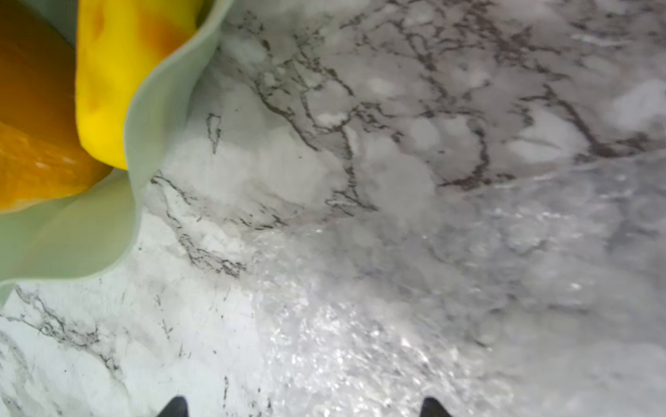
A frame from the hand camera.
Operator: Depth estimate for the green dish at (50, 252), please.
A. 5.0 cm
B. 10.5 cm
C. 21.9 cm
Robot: B. 10.5 cm
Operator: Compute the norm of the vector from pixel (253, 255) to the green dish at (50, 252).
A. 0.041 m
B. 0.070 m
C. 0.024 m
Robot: B. 0.070 m
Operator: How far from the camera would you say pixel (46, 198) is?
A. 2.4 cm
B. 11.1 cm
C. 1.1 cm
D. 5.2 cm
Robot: B. 11.1 cm
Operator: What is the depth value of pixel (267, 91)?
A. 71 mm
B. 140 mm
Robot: B. 140 mm
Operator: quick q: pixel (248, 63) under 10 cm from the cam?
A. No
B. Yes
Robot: A. No
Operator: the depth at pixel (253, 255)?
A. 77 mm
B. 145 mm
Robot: B. 145 mm
